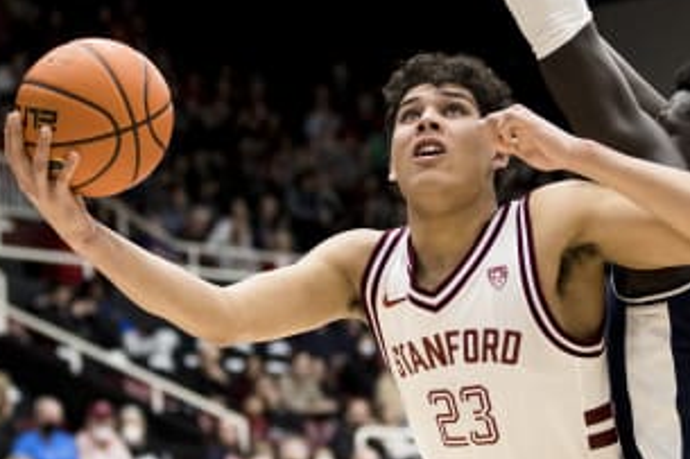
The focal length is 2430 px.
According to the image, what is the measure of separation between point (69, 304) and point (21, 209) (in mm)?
2902

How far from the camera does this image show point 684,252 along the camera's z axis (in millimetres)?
4367

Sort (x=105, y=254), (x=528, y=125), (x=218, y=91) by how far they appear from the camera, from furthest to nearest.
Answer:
(x=218, y=91), (x=105, y=254), (x=528, y=125)

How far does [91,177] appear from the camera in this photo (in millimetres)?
4970

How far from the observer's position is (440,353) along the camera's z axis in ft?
15.7

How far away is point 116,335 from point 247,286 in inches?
509

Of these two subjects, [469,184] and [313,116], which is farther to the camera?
[313,116]

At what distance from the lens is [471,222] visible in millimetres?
4890

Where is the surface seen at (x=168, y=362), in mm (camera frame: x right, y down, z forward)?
(-1282, 970, 17779)

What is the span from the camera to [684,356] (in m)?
4.59

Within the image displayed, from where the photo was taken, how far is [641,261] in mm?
4499

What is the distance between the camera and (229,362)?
18.2 meters

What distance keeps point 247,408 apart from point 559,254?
12351 mm

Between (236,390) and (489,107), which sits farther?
(236,390)

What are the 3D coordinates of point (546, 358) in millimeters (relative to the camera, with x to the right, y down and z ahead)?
(388, 249, 4678)

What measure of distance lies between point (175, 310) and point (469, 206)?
0.65 metres

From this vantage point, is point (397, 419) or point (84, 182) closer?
point (84, 182)

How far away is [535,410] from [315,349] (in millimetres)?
13868

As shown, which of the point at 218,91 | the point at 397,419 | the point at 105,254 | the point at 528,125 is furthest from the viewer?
the point at 218,91

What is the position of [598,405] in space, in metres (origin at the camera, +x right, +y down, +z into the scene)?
(0.49, 0.34, 4.69)

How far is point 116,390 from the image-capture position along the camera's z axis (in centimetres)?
1686

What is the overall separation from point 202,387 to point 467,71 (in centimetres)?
1308

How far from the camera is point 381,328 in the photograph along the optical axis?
16.3 ft
